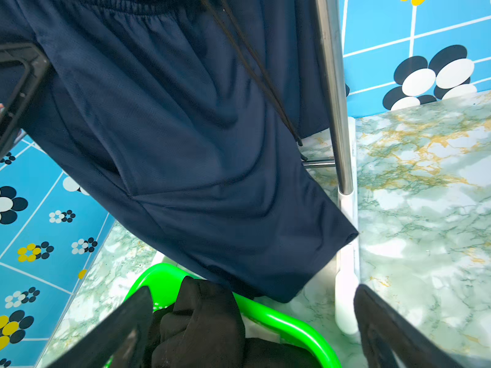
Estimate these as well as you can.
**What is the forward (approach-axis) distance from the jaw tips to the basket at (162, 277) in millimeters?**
Still 210 mm.

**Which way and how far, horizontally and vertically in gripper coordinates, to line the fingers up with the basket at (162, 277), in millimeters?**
Shift 164 mm to the left and 245 mm down.

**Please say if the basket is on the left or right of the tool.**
Pretty sure it's left.

